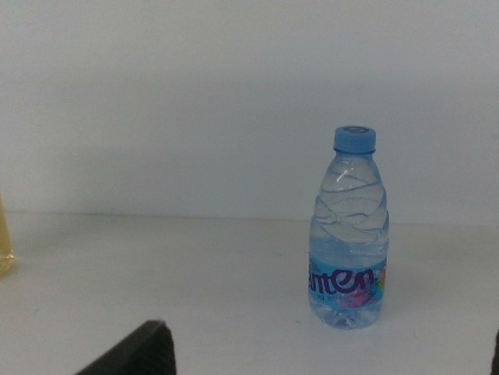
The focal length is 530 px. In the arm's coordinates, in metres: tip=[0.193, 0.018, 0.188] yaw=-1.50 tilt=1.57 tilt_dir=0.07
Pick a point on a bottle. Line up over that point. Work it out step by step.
Bottle: pixel (349, 219)
Where the gripper would land: below the image
Gap right in the image ~ 0.026 m
Gap up in the image ~ 0.299 m
Image right, in the arm's axes = (cos(yaw), sin(yaw)) = (cos(-1.50), sin(-1.50)) = (0.071, -0.997)
Image up, in the arm's axes = (-sin(yaw), cos(yaw)) = (0.997, 0.071)
Move = gap right * image right + gap up * image up = 0.026 * (0.071, -0.997) + 0.299 * (0.997, 0.071) = (0.300, -0.005) m
New position = tip + move = (0.193, 0.018) + (0.300, -0.005) = (0.493, 0.013) m
Distance to move = sqrt(0.300**2 + (-0.005)**2) = 0.300 m
Lined up before moving (within 0.02 m)? 0.300 >= 0.02, so no
